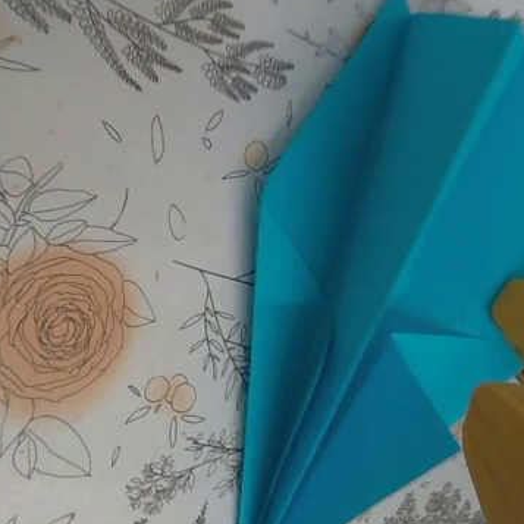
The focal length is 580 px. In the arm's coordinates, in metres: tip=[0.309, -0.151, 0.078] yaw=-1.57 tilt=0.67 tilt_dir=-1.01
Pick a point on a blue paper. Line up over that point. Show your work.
Blue paper: pixel (414, 195)
Spot straight below the gripper: (58, 312)
Error right in the picture ≈ 0.091 m
Error up in the picture ≈ 0.027 m
Picture right, in the arm's axes = (cos(yaw), sin(yaw)) = (cos(-1.57), sin(-1.57)) = (0.001, -1.000)
Picture up, in the arm's axes = (-sin(yaw), cos(yaw)) = (1.000, 0.001)
Move = error right × picture right + error up × picture up = 0.091 × (0.001, -1.000) + 0.027 × (1.000, 0.001) = (0.027, -0.091) m
Target = tip + move = (0.309, -0.151) + (0.027, -0.091) = (0.336, -0.242) m
Distance to move = √(0.027² + (-0.091)²) = 0.095 m
Lined up before the move (within 0.02 m)? 0.095 ≥ 0.02, so no
